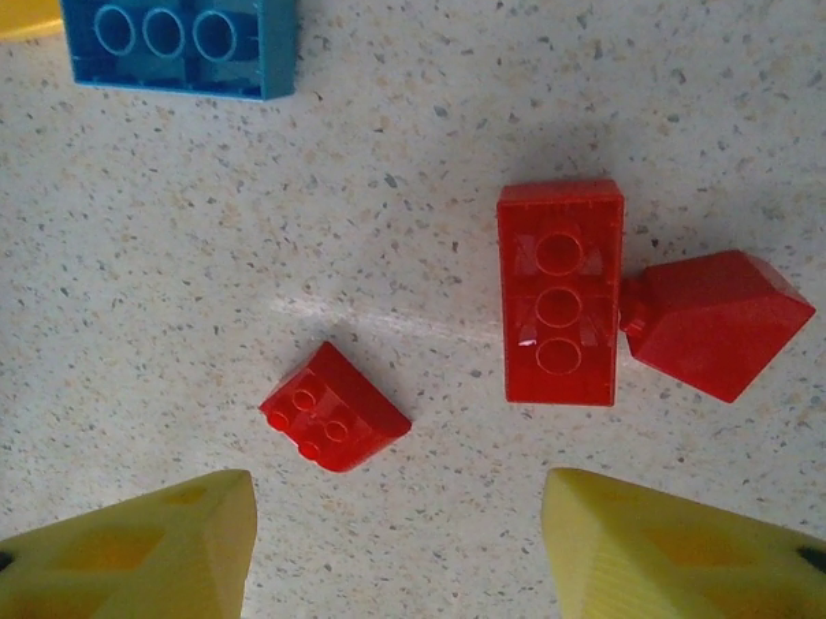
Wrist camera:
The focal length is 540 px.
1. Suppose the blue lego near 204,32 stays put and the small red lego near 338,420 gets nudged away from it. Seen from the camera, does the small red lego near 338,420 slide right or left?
right
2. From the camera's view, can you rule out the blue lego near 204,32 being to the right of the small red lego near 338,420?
yes
